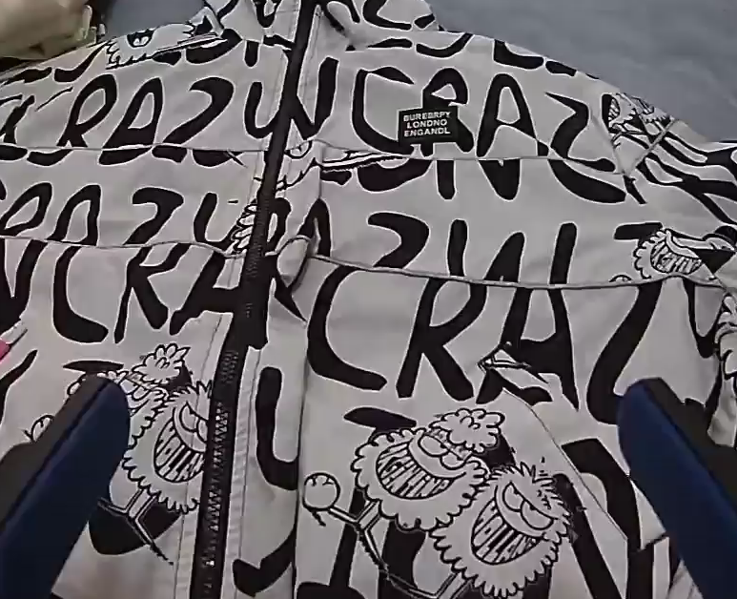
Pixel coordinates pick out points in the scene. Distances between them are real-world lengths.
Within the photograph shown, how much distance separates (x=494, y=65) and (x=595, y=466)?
0.36 m

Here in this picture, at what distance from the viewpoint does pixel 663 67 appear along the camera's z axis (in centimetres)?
48.7

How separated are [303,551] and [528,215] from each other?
25.5 centimetres

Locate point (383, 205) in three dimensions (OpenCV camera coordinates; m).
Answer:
(0.010, -0.063, 0.391)

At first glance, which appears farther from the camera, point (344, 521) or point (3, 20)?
point (3, 20)

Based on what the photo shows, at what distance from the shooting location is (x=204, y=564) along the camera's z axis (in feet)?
0.75

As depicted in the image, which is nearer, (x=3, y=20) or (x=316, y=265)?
(x=316, y=265)

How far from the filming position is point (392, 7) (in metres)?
0.53

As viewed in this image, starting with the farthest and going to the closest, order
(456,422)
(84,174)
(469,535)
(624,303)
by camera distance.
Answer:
(84,174) > (624,303) > (456,422) > (469,535)

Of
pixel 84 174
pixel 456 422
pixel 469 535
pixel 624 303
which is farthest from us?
pixel 84 174

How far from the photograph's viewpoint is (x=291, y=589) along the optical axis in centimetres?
21.7

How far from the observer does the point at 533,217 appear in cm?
37.0

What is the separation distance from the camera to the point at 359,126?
440 mm

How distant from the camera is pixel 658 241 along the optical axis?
1.086ft

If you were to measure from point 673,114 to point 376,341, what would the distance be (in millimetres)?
341

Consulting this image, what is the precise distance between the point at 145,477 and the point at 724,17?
73.9 centimetres

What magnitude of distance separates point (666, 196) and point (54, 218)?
0.44 m

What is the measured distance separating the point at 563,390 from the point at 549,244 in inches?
3.99

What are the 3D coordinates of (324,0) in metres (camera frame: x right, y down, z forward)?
(-0.043, -0.286, 0.506)

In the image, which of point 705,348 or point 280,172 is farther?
point 280,172

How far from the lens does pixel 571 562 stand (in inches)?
8.59

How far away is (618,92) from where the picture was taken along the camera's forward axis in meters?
0.45

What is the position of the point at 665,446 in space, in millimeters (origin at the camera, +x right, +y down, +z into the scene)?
(52, 28, 91)
